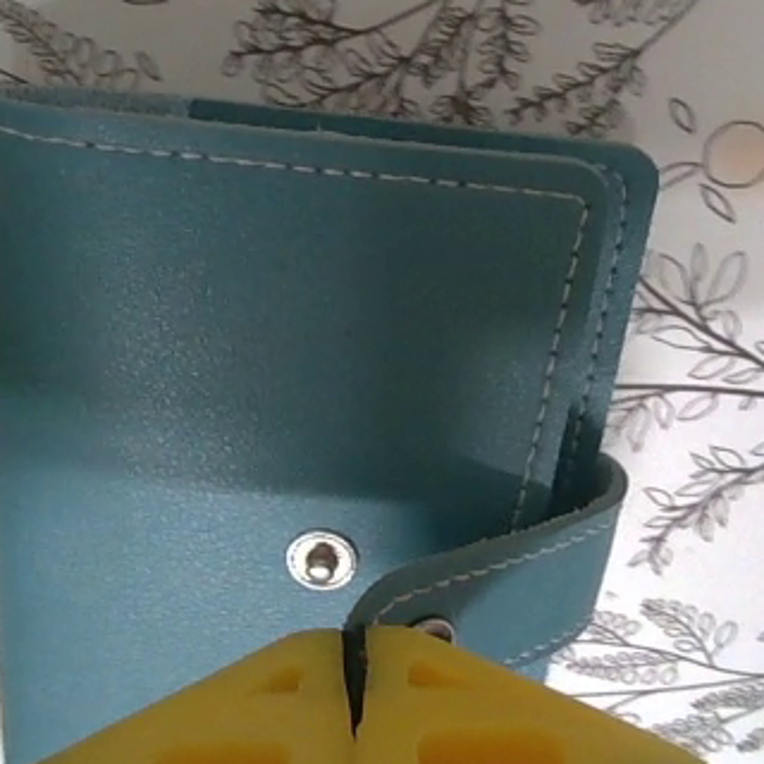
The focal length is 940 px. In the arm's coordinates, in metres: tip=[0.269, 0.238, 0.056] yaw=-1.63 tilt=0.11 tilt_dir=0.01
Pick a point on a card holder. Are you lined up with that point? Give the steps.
Card holder: pixel (304, 347)
Going straight down, the gripper lands at: (351, 543)
Offset right in the picture ≈ -0.006 m
Offset up in the picture ≈ 0.027 m
Picture right, in the arm's axes = (cos(yaw), sin(yaw)) = (cos(-1.63), sin(-1.63)) = (-0.059, -0.998)
Picture up, in the arm's axes = (-sin(yaw), cos(yaw)) = (0.998, -0.059)
Move = offset right * picture right + offset up * picture up = -0.006 * (-0.059, -0.998) + 0.027 * (0.998, -0.059) = (0.027, 0.004) m
Goal = tip + move = (0.269, 0.238) + (0.027, 0.004) = (0.296, 0.242) m
Distance to move = sqrt(0.027^2 + 0.004^2) = 0.027 m
Lined up (within 0.02 m)? 0.027 >= 0.02, so no
